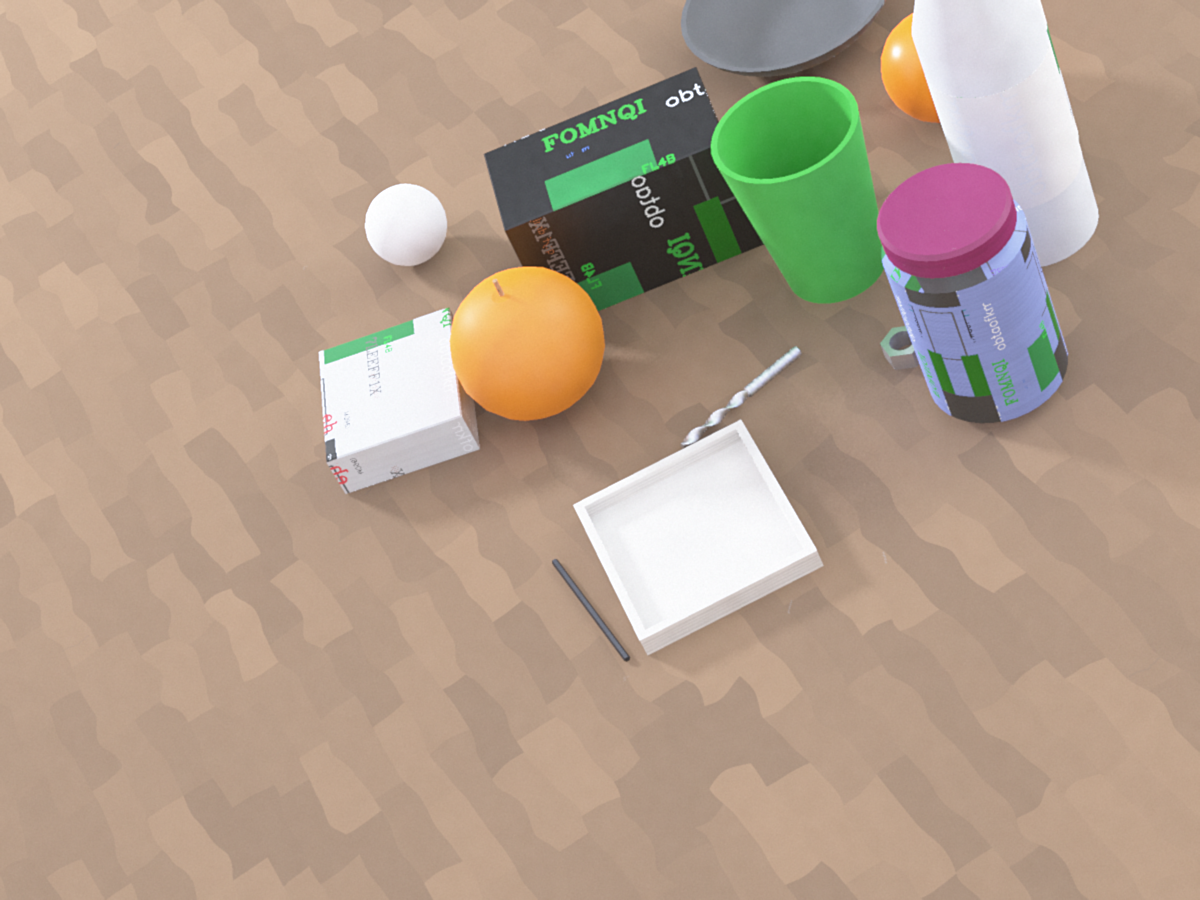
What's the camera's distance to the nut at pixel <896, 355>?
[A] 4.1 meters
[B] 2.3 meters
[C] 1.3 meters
C
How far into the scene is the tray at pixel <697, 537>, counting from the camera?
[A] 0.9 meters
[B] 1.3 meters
B
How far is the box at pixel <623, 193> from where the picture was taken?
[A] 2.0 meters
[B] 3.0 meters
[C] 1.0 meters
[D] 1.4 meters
D
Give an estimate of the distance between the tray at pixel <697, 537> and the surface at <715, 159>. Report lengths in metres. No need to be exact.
0.2 meters.
